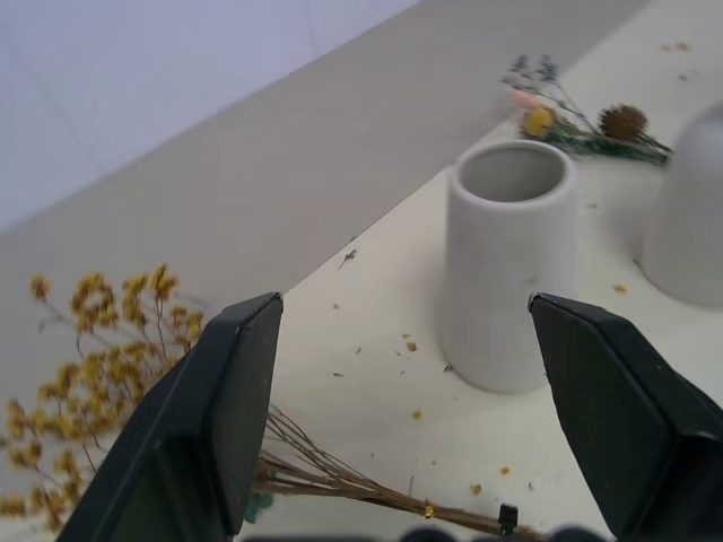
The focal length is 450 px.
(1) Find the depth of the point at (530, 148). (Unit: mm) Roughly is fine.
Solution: 220 millimetres.
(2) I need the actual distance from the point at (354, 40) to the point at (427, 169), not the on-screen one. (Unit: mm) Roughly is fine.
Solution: 413 millimetres.
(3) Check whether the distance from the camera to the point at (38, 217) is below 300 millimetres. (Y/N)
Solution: N.
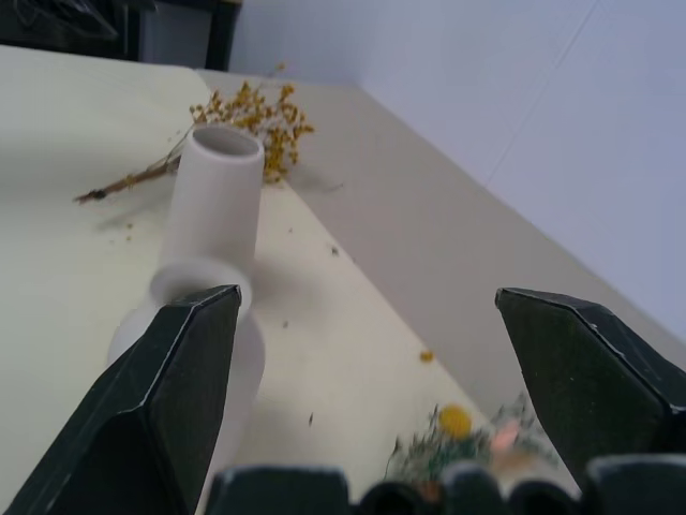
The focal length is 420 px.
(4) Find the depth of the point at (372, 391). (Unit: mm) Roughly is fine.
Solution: 366 millimetres.
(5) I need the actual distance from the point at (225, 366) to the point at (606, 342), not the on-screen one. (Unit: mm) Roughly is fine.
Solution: 74 millimetres.
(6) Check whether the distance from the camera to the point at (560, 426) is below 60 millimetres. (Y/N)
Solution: N.
